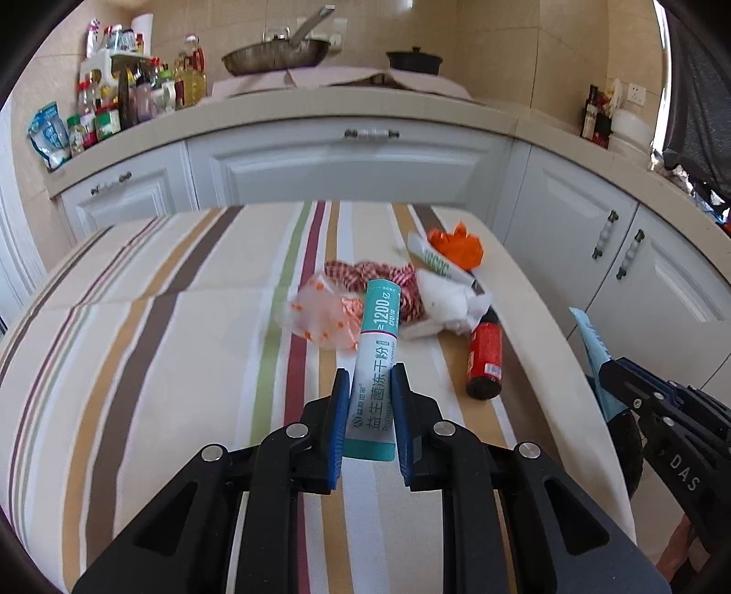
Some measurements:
distance camera the spot at (514, 142)
Answer in metres.

0.598m

distance camera the spot at (581, 442)
Answer in metres.

0.136m

distance camera the spot at (217, 178)
Answer in metres.

0.483m

distance camera the spot at (184, 313)
Answer in metres.

0.207m

distance camera the spot at (249, 306)
Answer in metres.

0.219m

